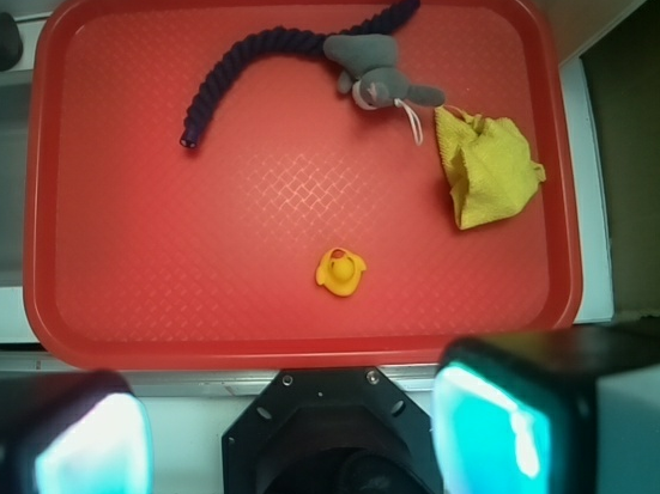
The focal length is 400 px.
Prompt: Do you have the tray in sight?
Response: yes

Prompt: Estimate the distance from the camera to pixel (367, 389). Tell me briefly.
Response: I'd say 25.8 cm.

Prompt: Looking at this photo, what's the depth of pixel (83, 150)? Tell me briefly.
Response: That's 27.8 cm.

Prompt: Find the cloth and give the pixel.
Response: (485, 168)

